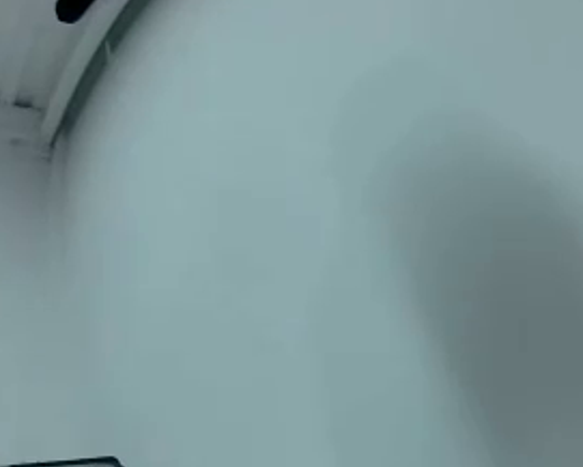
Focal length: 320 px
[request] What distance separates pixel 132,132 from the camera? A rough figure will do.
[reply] 121 cm
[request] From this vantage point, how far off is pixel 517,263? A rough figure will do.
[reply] 33 cm
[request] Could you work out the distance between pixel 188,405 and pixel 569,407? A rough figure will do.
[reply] 83 cm
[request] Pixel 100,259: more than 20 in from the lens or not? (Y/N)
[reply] Y
